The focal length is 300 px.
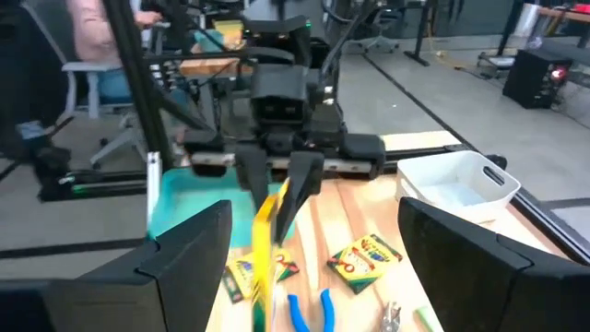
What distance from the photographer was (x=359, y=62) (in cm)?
441.2

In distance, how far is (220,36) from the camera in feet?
5.893

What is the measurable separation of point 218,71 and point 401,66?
3.382 metres

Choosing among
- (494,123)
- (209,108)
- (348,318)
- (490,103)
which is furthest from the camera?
(490,103)

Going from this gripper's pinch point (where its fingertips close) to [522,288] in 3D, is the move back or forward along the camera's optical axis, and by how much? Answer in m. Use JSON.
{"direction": "back", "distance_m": 0.051}

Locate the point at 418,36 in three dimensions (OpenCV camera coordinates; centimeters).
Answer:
(186.3, -187.6, 441.5)

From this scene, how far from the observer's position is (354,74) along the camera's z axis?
3.962 metres

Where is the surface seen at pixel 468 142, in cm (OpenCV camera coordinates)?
(144.7, -17.0, 245.7)

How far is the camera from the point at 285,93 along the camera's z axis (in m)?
0.240

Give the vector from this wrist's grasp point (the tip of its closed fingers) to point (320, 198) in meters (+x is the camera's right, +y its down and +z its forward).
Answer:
(0.048, 0.058, 0.542)

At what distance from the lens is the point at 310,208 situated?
0.626m

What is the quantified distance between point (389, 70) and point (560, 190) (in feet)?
8.501

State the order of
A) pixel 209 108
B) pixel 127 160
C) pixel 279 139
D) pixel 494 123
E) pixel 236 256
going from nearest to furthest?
pixel 279 139
pixel 236 256
pixel 209 108
pixel 127 160
pixel 494 123

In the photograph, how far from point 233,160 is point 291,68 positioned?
102mm

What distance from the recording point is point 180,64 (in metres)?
1.579

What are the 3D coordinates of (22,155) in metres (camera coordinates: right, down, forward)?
(-0.527, -0.015, 0.577)

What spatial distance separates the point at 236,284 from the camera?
0.474 metres

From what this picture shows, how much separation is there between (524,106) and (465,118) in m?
0.766

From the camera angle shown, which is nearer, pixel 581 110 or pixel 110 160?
pixel 110 160

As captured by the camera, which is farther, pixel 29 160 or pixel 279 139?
pixel 29 160

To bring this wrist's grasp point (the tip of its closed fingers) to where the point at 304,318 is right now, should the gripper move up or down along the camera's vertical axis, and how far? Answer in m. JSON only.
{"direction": "down", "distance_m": 0.206}

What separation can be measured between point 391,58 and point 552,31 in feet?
6.251

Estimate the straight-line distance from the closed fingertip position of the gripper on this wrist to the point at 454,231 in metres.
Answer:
0.045

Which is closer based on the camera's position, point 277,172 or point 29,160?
point 277,172

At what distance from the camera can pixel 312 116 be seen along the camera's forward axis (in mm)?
277

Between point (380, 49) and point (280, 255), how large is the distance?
497.5cm

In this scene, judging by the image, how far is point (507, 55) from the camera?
151.86 inches
